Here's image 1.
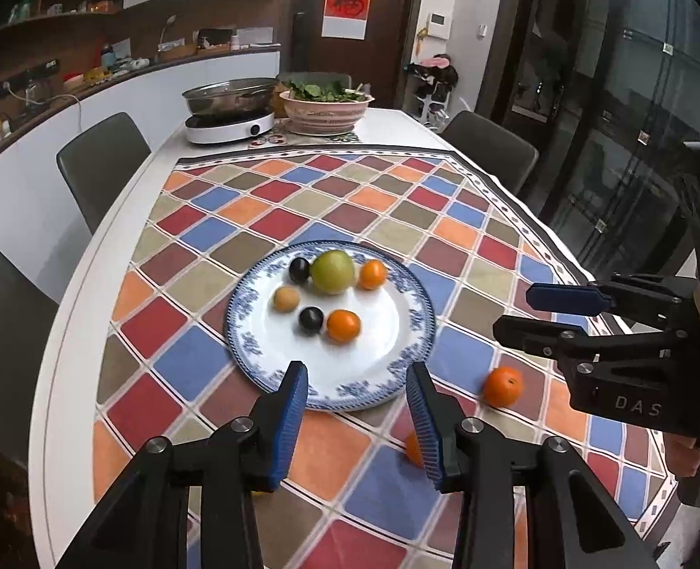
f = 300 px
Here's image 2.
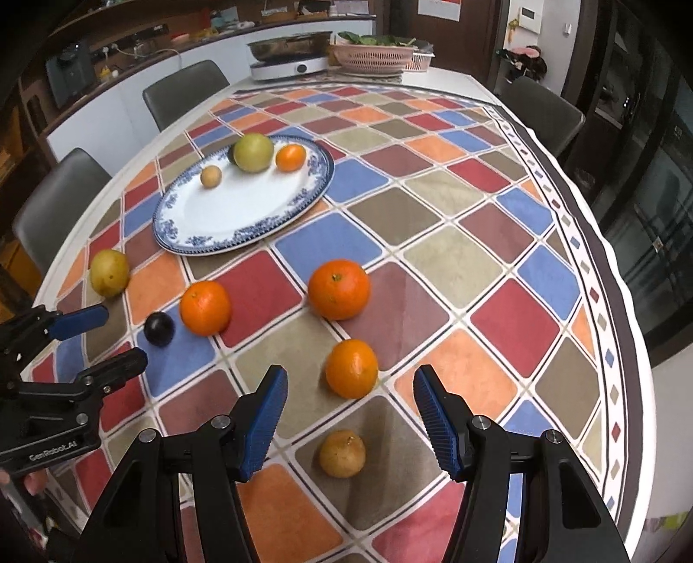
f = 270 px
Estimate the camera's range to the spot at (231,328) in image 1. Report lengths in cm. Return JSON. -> {"estimate_cm": 27.4}
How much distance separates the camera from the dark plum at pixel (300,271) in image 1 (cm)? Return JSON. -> {"estimate_cm": 32.3}
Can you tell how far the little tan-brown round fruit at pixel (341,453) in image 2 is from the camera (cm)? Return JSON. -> {"estimate_cm": 12.0}
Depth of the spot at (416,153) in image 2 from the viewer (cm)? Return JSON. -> {"estimate_cm": 30.3}
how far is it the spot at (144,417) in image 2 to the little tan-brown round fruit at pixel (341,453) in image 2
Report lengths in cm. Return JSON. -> {"estimate_cm": 15.5}
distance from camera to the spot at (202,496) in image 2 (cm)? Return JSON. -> {"estimate_cm": 4.4}
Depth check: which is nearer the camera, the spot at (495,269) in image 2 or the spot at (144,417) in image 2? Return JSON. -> {"estimate": "spot at (144,417) in image 2"}
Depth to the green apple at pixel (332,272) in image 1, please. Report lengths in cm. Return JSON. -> {"estimate_cm": 30.4}
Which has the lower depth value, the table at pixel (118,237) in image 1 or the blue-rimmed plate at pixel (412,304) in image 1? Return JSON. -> {"estimate": "blue-rimmed plate"}
